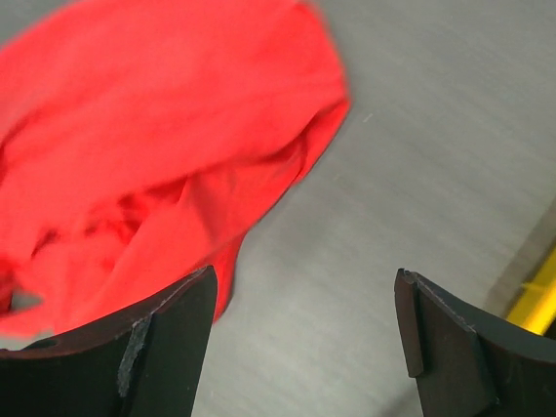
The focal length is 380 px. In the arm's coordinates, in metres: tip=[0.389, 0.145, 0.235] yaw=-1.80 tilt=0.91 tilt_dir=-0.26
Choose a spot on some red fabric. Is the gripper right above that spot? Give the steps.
Red fabric: pixel (161, 121)
Spot straight below the gripper: (302, 261)
Error right in the picture ~ -0.118 m
Error up in the picture ~ 0.117 m
Picture right, in the arm's axes = (cos(yaw), sin(yaw)) = (cos(-1.80), sin(-1.80)) = (-0.227, -0.974)
Picture up, in the arm's axes = (-sin(yaw), cos(yaw)) = (0.974, -0.227)
Move = error right * picture right + error up * picture up = -0.118 * (-0.227, -0.974) + 0.117 * (0.974, -0.227) = (0.141, 0.088) m
New position = tip + move = (0.389, 0.145) + (0.141, 0.088) = (0.530, 0.233) m
Length of the move = sqrt(0.141**2 + 0.088**2) = 0.166 m
Lined up (within 0.02 m)? 0.166 >= 0.02, so no
